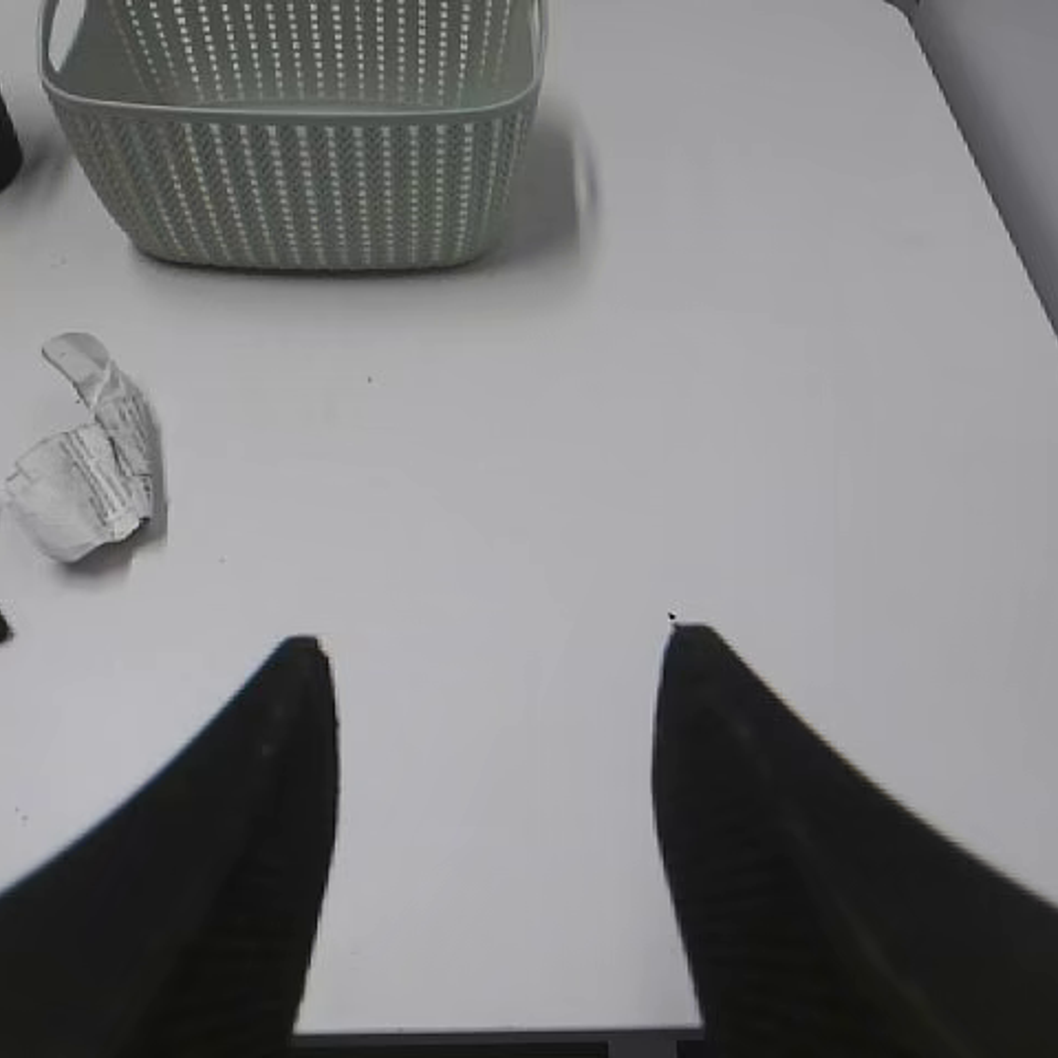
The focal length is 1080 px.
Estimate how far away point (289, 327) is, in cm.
46.7
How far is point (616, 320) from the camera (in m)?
0.474
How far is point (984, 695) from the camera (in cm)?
36.8
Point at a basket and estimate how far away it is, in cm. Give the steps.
Location: (252, 133)
Endpoints: (67, 135), (527, 135)
Span in pixels = 527 - 67 = 460 px
True span ≈ 18.3 cm
Distance = focal length * true span / span in pixels = 1080 * 18.3 / 460 = 43.0 cm
